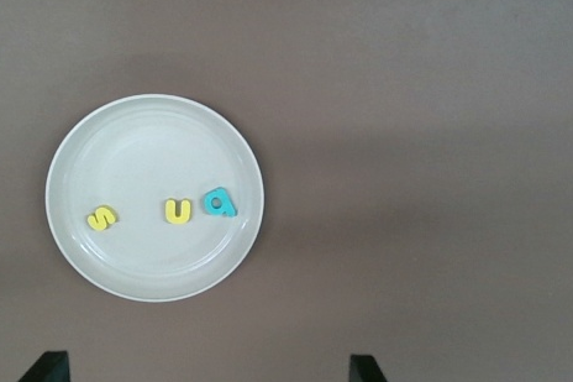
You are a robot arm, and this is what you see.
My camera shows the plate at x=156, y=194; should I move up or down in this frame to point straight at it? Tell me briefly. Go up to aim at the plate.
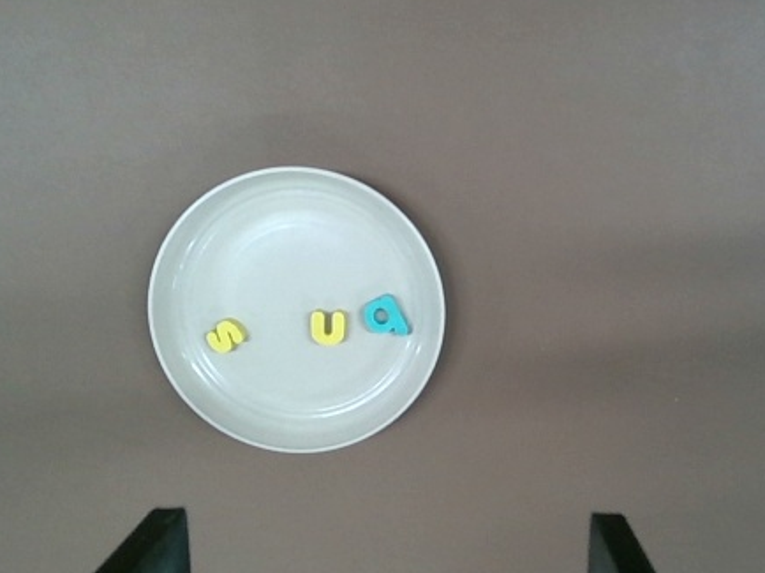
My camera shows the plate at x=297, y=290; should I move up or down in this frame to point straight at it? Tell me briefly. Go up to aim at the plate.
